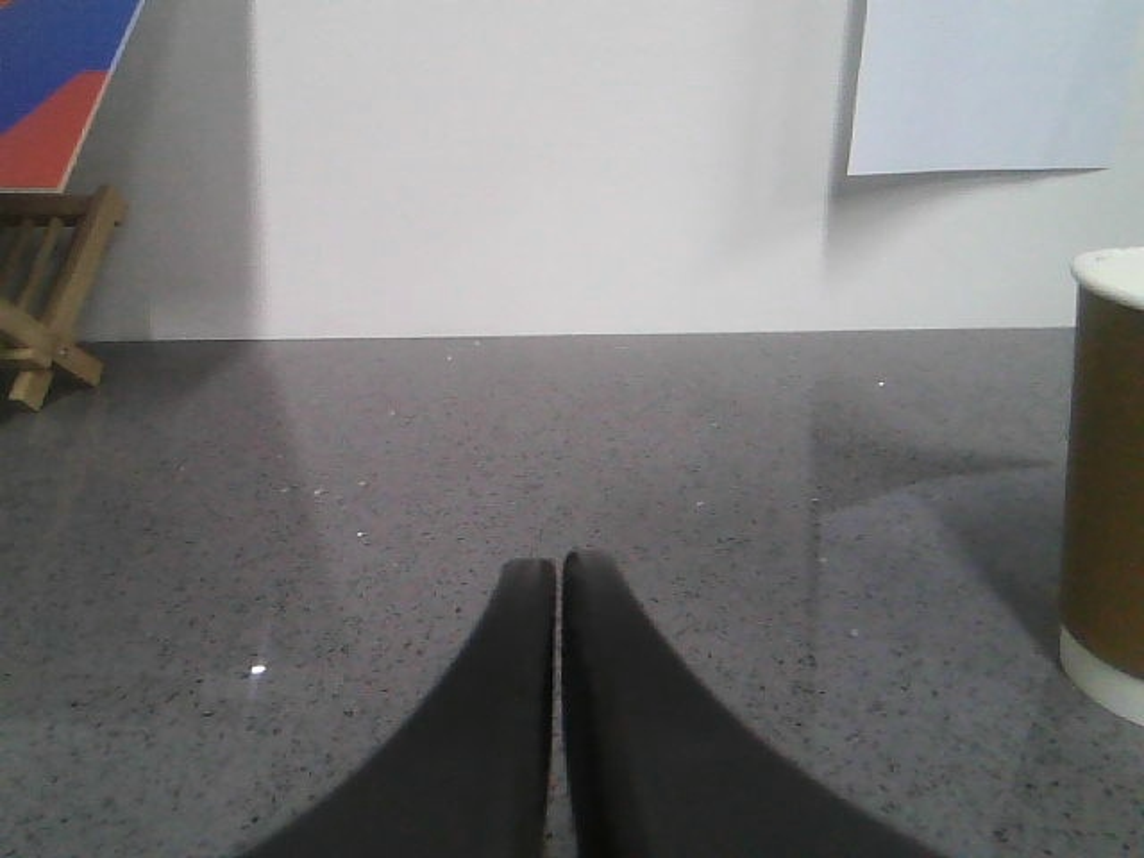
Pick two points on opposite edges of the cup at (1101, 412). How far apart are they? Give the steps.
Real size ≈ 13.7 cm
Edge pixels: (1101, 251), (1101, 705)
Apparent size = 705 - 251 = 454 px
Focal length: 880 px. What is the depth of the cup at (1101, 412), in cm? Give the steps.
Distance from the camera = focal length · real size / apparent size = 880 · 13.7 / 454 = 26.6 cm
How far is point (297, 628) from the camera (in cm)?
30.0
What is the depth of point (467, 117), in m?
0.608
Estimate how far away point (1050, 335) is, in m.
0.617
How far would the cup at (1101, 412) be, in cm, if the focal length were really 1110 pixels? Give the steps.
Distance from the camera = focal length · real size / apparent size = 1110 · 13.7 / 454 = 33.5 cm
